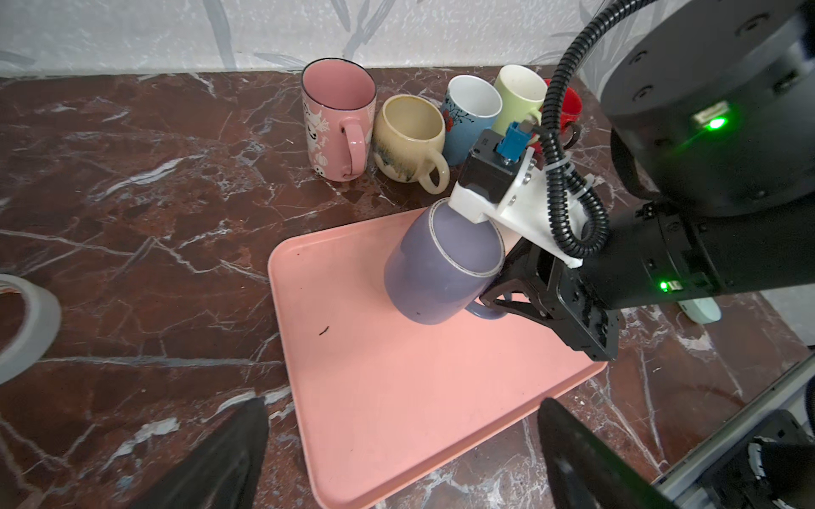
If I poke the left side of the pink mug @ column 338, row 85, as seen in the image, does it move closer to the screwed white bracket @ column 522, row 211?
yes

Were the wrist camera rolled upside down about its lens axis, would the screwed white bracket show up to the right or left of the pink mug @ column 338, row 85?
left

